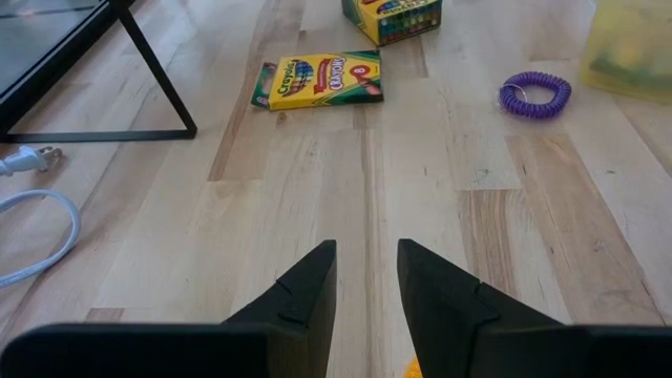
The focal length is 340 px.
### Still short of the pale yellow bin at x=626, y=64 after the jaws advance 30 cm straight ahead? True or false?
false

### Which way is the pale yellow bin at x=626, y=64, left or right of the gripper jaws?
right

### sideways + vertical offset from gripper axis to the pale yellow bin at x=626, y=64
19.3 cm to the right / 5.9 cm up

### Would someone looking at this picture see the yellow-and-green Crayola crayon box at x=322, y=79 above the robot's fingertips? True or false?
true

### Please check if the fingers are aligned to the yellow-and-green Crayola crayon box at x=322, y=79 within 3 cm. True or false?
false

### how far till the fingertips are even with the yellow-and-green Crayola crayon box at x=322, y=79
around 21.9 cm

